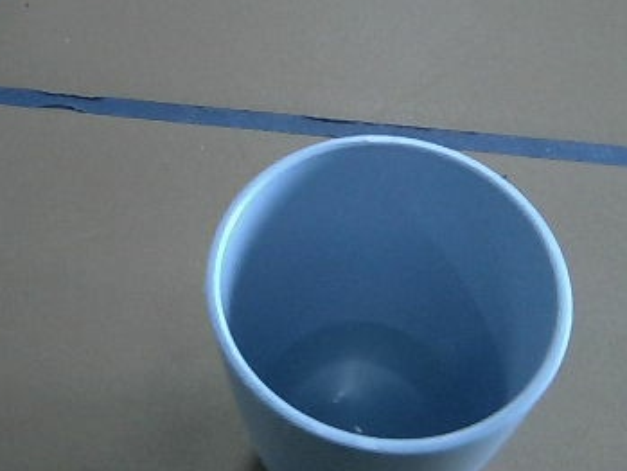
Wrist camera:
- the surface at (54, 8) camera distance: 383 mm
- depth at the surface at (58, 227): 314 mm
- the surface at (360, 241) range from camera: 229 mm
